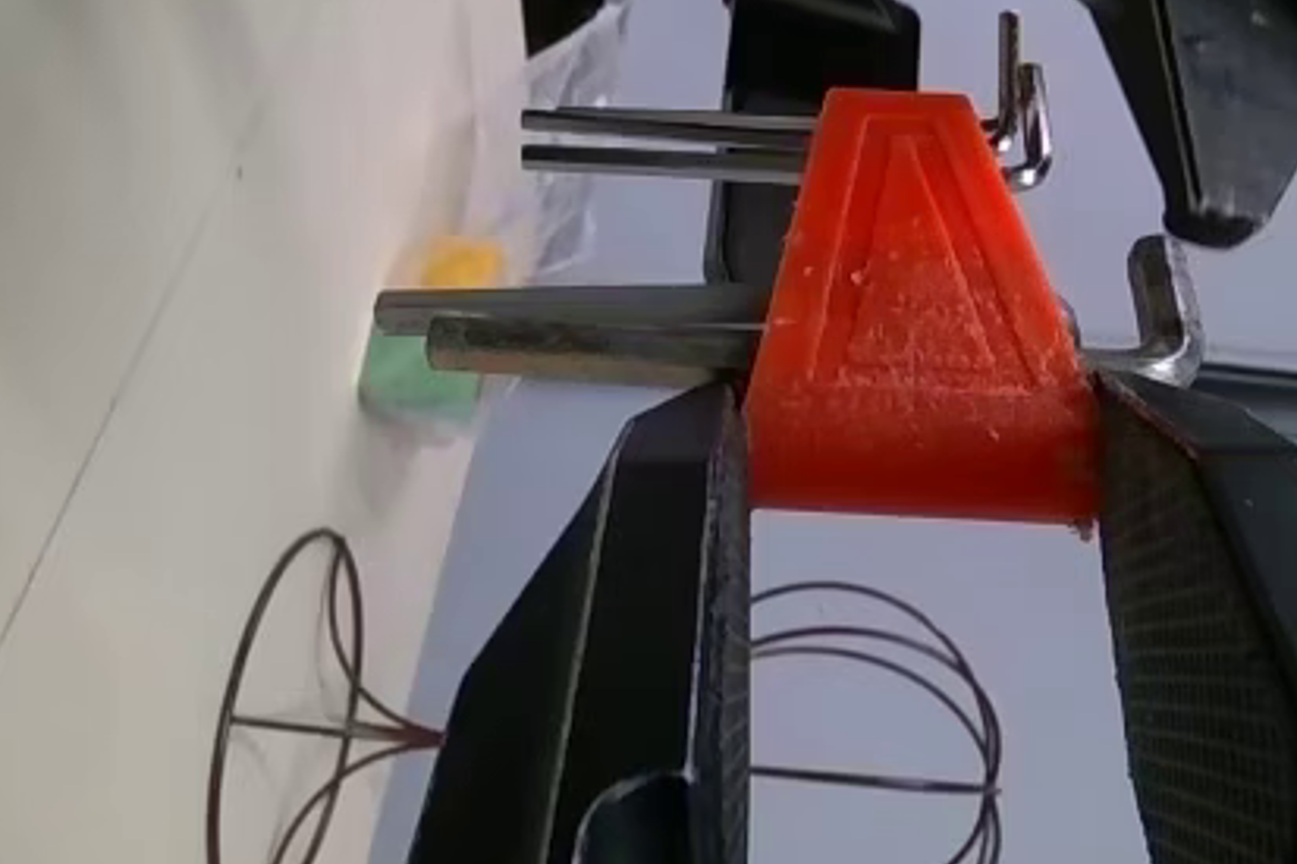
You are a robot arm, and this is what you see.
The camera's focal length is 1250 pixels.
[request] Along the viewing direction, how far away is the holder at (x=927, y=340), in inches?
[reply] The estimated depth of the holder at (x=927, y=340) from the camera is 3.9 inches.
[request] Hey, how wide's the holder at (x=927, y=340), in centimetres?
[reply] To grasp the holder at (x=927, y=340), the gripper must open about 2.4 centimetres.
